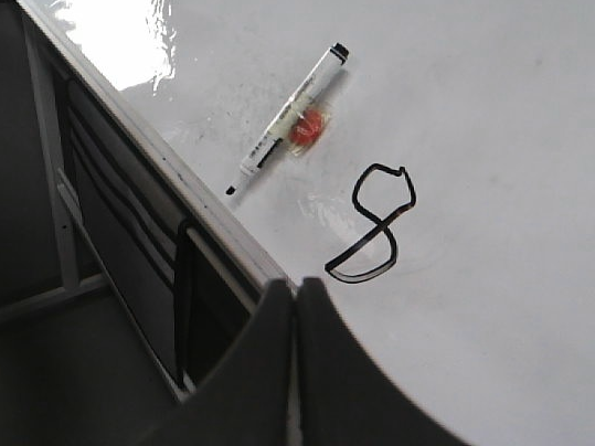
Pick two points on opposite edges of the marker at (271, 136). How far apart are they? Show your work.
Actual size ~ 14.2 cm
Endpoints: (226, 193), (343, 47)
Size in pixels = sqrt((343 - 226)**2 + (193 - 47)**2) = 187 px
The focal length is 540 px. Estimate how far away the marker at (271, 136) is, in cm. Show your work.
Distance = focal length * actual size / size in pixels = 540 * 14.2 / 187 = 41.0 cm
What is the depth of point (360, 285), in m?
0.340
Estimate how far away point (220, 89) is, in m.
0.482
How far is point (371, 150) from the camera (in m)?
0.372
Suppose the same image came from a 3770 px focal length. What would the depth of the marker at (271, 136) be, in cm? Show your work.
Distance = focal length * actual size / size in pixels = 3770 * 14.2 / 187 = 286.3 cm
